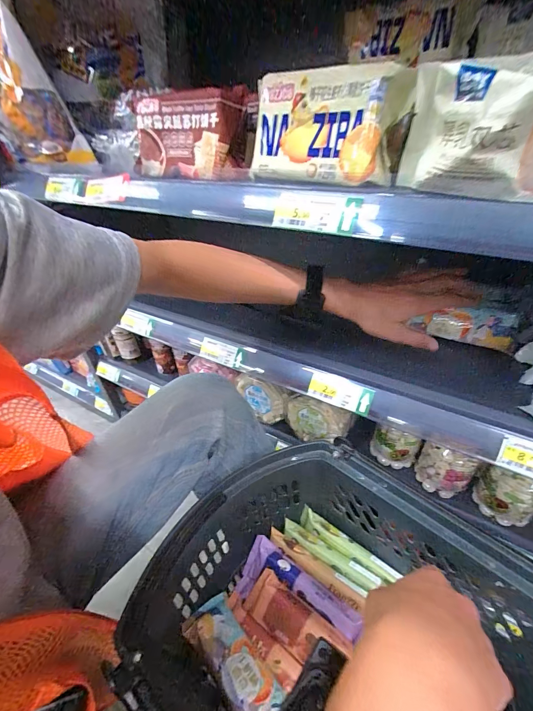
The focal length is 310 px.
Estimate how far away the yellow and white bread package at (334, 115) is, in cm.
32.6
